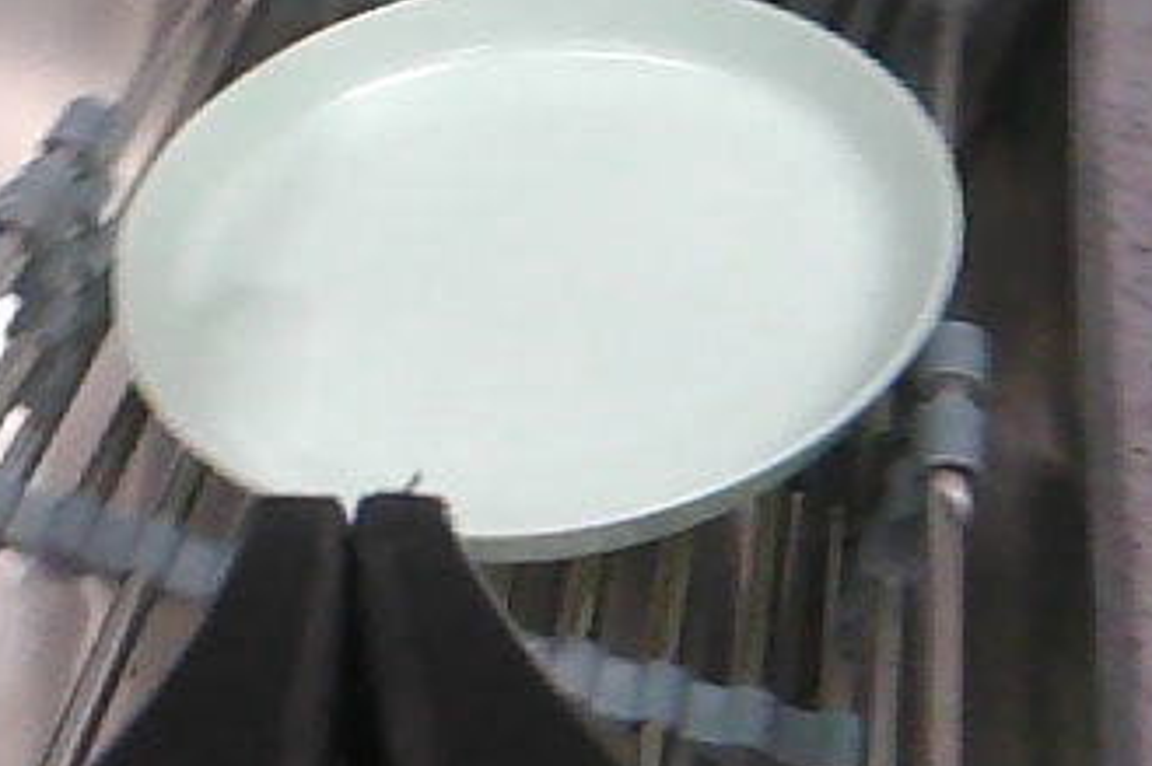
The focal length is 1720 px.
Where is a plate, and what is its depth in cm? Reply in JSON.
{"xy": [554, 253], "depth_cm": 38.6}
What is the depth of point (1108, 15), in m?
0.39
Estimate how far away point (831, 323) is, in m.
0.36
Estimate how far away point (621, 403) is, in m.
0.35
